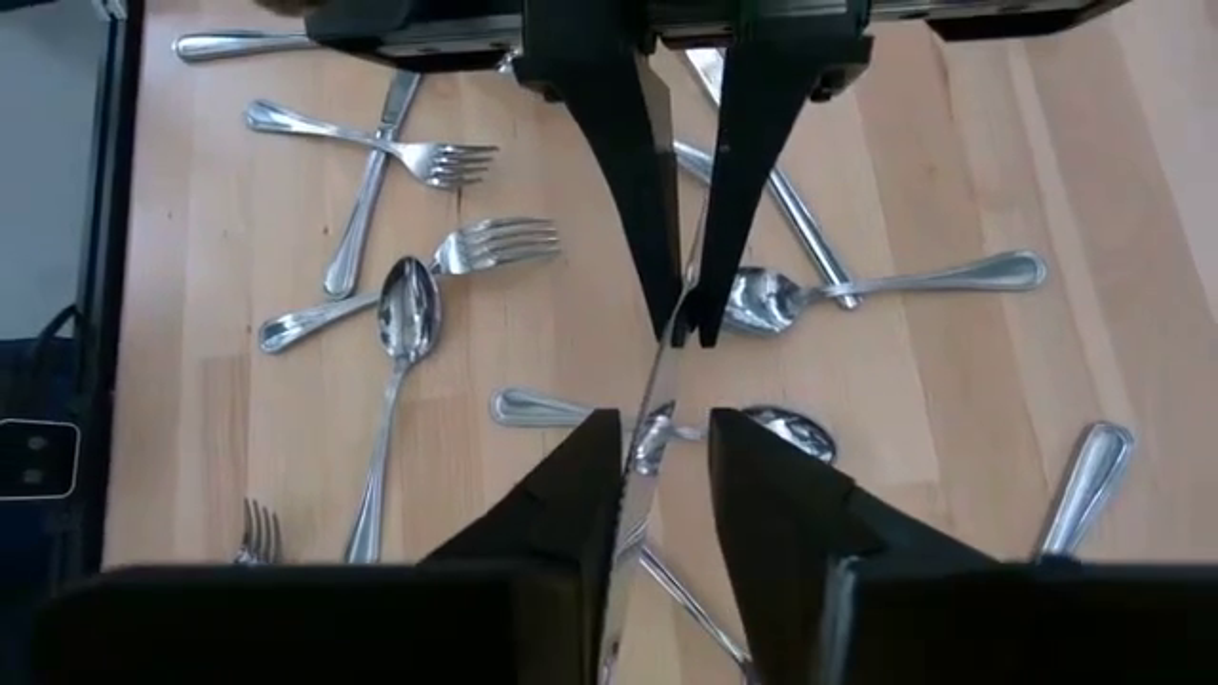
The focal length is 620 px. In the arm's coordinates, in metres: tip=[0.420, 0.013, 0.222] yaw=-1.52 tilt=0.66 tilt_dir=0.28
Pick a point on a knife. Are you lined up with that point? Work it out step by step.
Knife: pixel (785, 191)
Going straight down, the gripper lands at: (702, 493)
Offset right in the image ~ 0.053 m
Offset up in the image ~ 0.164 m
Image right, in the arm's axes = (cos(yaw), sin(yaw)) = (cos(-1.52), sin(-1.52)) = (0.051, -0.999)
Image up, in the arm's axes = (-sin(yaw), cos(yaw)) = (0.999, 0.051)
Move = offset right * image right + offset up * image up = 0.053 * (0.051, -0.999) + 0.164 * (0.999, 0.051) = (0.167, -0.045) m
Goal = tip + move = (0.420, 0.013) + (0.167, -0.045) = (0.587, -0.032) m
Distance to move = sqrt(0.167**2 + (-0.045)**2) = 0.173 m
Lined up (within 0.02 m)? 0.173 >= 0.02, so no
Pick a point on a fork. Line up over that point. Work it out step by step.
Fork: pixel (446, 164)
Going straight down, the gripper lands at: (702, 493)
Offset right in the image ~ -0.146 m
Offset up in the image ~ 0.195 m
Image right, in the arm's axes = (cos(yaw), sin(yaw)) = (cos(-1.52), sin(-1.52)) = (0.051, -0.999)
Image up, in the arm's axes = (-sin(yaw), cos(yaw)) = (0.999, 0.051)
Move = offset right * image right + offset up * image up = -0.146 * (0.051, -0.999) + 0.195 * (0.999, 0.051) = (0.187, 0.156) m
Goal = tip + move = (0.420, 0.013) + (0.187, 0.156) = (0.607, 0.169) m
Distance to move = sqrt(0.187**2 + 0.156**2) = 0.244 m
Lined up already (within 0.02 m)? 0.244 >= 0.02, so no
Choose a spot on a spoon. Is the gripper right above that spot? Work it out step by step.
Spoon: pixel (408, 311)
Going straight down, the gripper lands at: (702, 493)
Offset right in the image ~ -0.157 m
Offset up in the image ~ 0.098 m
Image right, in the arm's axes = (cos(yaw), sin(yaw)) = (cos(-1.52), sin(-1.52)) = (0.051, -0.999)
Image up, in the arm's axes = (-sin(yaw), cos(yaw)) = (0.999, 0.051)
Move = offset right * image right + offset up * image up = -0.157 * (0.051, -0.999) + 0.098 * (0.999, 0.051) = (0.090, 0.162) m
Goal = tip + move = (0.420, 0.013) + (0.090, 0.162) = (0.510, 0.175) m
Distance to move = sqrt(0.090**2 + 0.162**2) = 0.185 m
Lined up (within 0.02 m)? 0.185 >= 0.02, so no
